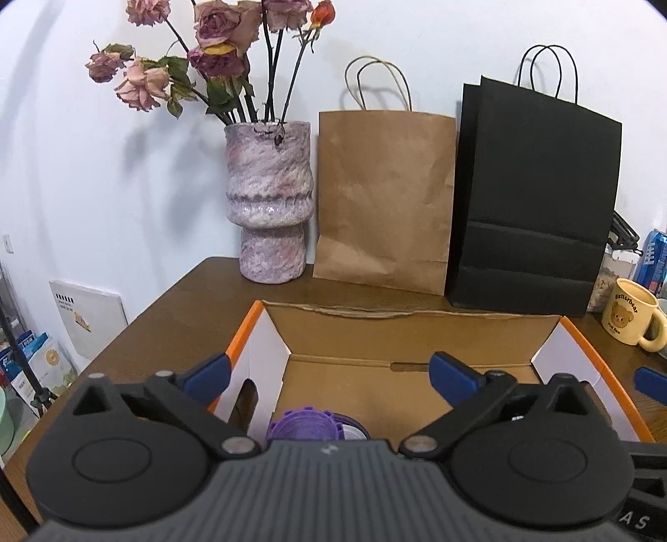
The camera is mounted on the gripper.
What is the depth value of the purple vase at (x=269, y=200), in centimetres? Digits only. 41.6
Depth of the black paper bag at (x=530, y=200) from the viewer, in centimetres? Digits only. 36.2
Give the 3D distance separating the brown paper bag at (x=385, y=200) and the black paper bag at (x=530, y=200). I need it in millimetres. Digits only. 216
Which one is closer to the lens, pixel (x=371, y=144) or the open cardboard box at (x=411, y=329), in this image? open cardboard box at (x=411, y=329)
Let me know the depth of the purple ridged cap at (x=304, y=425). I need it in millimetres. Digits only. 206
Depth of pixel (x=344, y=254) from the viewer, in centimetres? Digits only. 49.5
